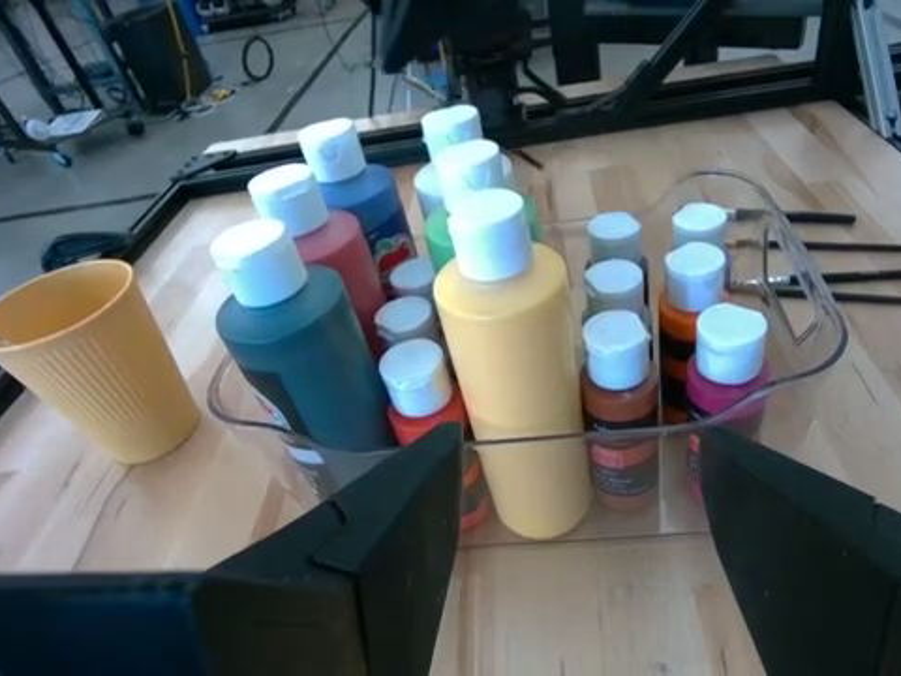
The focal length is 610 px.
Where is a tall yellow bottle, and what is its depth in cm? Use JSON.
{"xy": [503, 301], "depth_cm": 20.6}
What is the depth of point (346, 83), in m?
3.745
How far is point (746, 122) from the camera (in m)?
0.632
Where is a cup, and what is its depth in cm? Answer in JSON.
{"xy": [85, 355], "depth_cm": 30.9}
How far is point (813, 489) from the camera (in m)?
0.078
